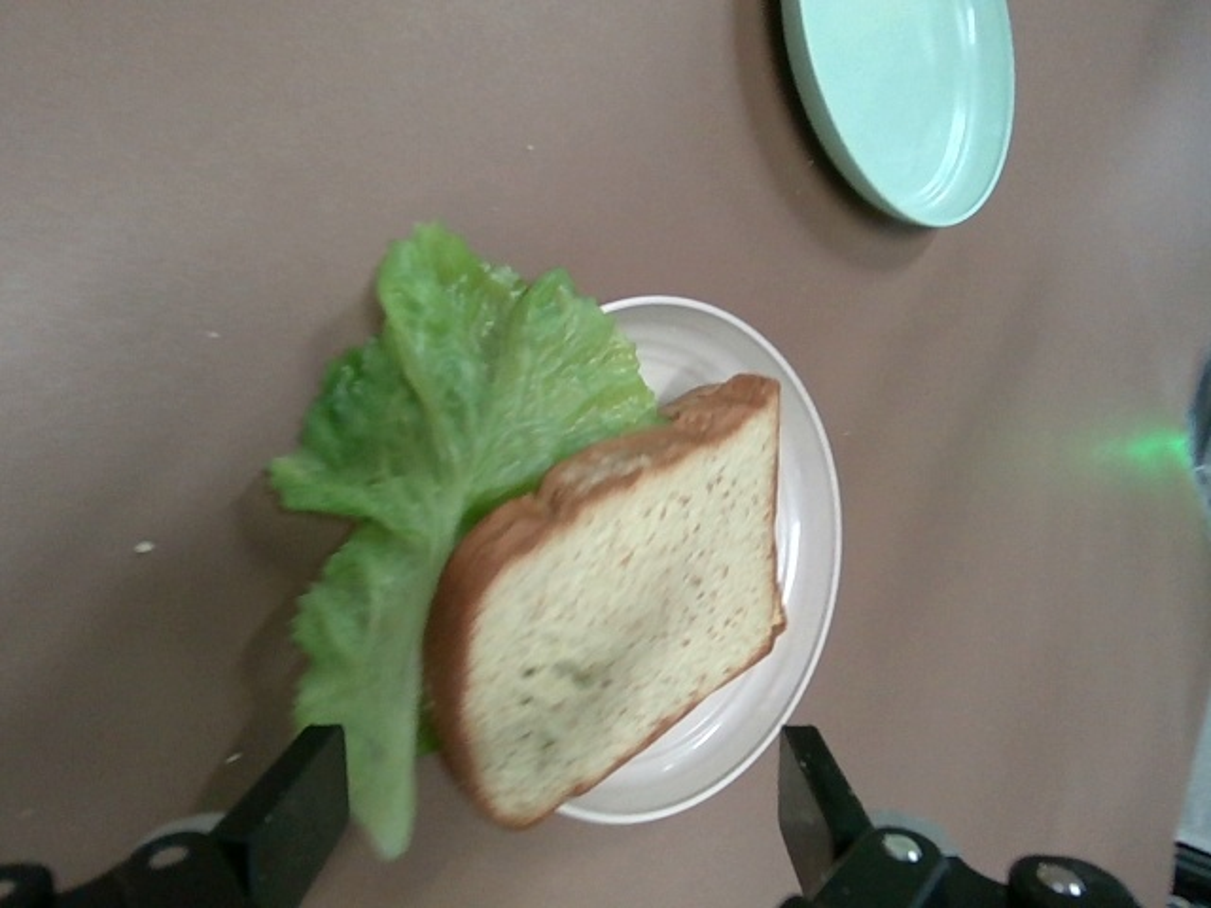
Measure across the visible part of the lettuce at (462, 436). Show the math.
True size ≈ 15.9 cm
Opposite edges: (296, 720), (559, 271)
Apparent size = √((559 − 296)² + (720 − 271)²) = 520 px
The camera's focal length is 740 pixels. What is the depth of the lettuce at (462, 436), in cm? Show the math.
Depth = focal length × true size ÷ apparent size = 740 × 15.9 ÷ 520 = 22.6 cm
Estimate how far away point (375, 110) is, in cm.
24.0
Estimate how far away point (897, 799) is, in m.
0.422
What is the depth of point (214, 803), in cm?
21.2
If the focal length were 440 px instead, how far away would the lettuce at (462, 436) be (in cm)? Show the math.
Depth = focal length × true size ÷ apparent size = 440 × 15.9 ÷ 520 = 13.5 cm
